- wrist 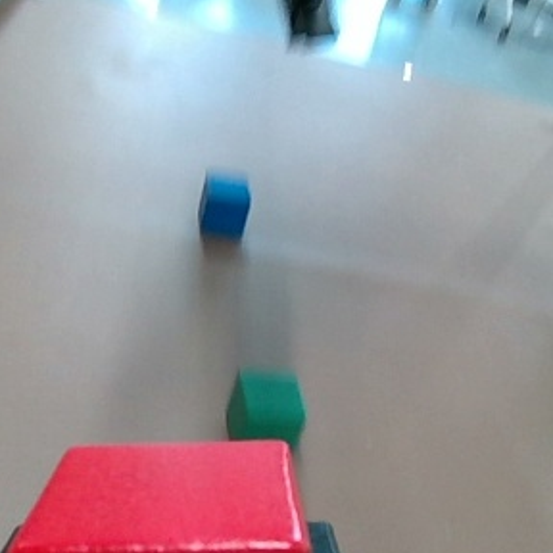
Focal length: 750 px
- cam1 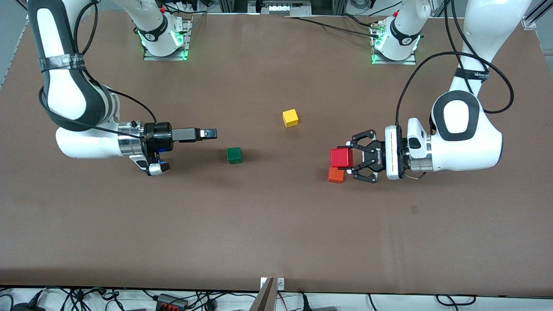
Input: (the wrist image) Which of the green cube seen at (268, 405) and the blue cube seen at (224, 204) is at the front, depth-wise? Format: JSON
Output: {"result": "green cube"}
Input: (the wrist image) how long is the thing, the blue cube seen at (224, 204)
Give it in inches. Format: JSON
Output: {"result_in": 3.0}
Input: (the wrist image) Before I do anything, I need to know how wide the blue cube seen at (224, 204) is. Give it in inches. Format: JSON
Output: {"result_in": 2.1}
